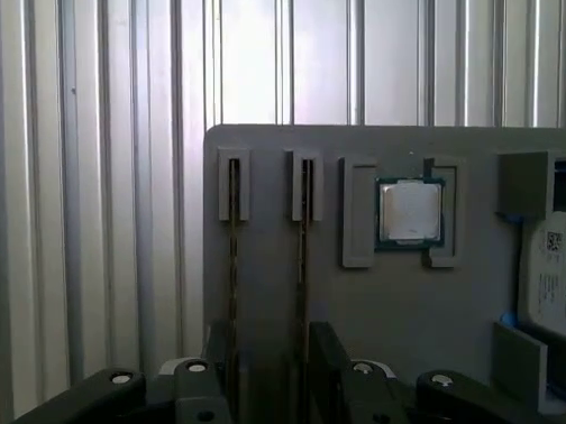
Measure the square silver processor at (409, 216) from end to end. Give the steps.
Real size ~ 3.2 cm
Edges: (409, 243), (411, 180)
Size in the image = sqrt((411 - 409)**2 + (243 - 180)**2) = 63 px
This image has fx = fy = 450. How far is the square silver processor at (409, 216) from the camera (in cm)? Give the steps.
Distance from the camera = focal length * real size / size in the image = 450 * 3.2 / 63 = 22.9 cm
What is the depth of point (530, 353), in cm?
21.3
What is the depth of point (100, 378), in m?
0.105
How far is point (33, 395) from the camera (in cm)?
24.6
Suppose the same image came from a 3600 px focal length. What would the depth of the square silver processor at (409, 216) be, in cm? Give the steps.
Distance from the camera = focal length * real size / size in the image = 3600 * 3.2 / 63 = 182.9 cm
